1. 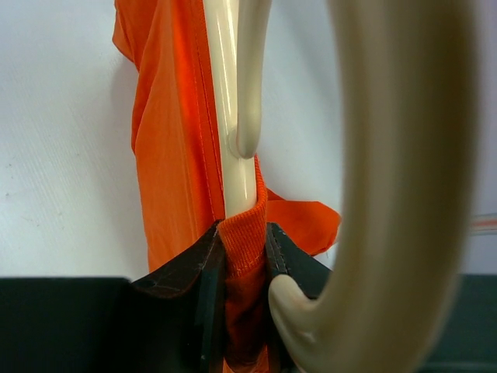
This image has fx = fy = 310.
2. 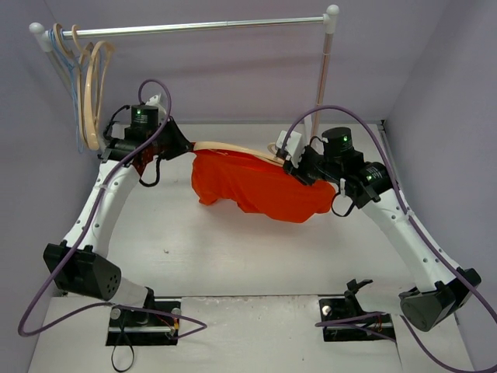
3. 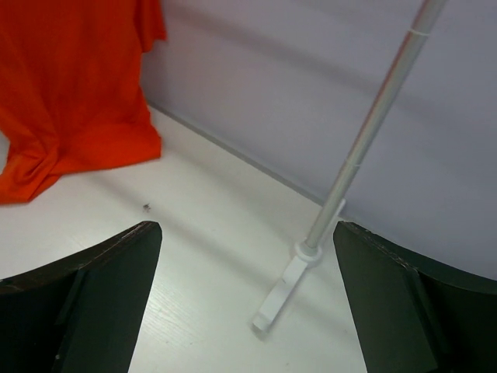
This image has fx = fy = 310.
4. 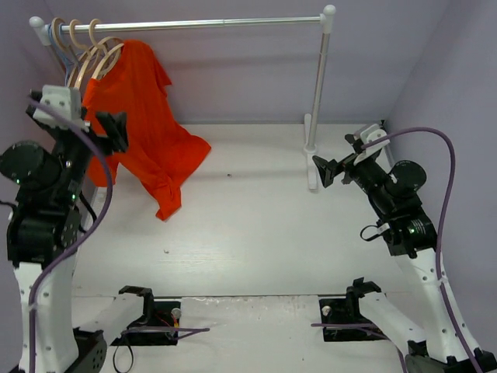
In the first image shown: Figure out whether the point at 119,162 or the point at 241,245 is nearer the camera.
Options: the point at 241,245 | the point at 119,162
the point at 241,245
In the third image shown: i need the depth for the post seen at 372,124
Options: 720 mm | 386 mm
386 mm
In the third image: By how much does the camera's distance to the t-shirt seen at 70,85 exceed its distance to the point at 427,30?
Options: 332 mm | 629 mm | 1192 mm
332 mm
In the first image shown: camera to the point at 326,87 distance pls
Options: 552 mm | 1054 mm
552 mm
